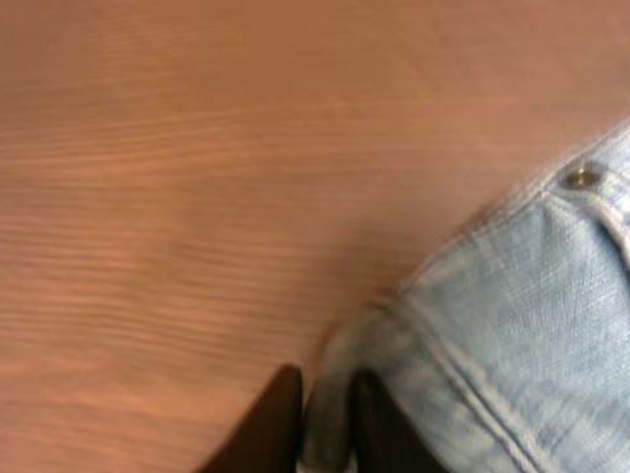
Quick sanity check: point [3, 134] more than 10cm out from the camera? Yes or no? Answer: Yes
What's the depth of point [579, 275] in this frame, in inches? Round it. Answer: Point [579, 275] sits about 5in away.
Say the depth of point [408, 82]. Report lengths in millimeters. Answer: About 169mm.
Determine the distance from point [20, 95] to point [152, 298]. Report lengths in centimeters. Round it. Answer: Close to 15cm.
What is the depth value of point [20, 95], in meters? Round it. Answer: Its depth is about 0.23m.
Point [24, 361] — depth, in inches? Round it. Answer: I'd estimate 8in.
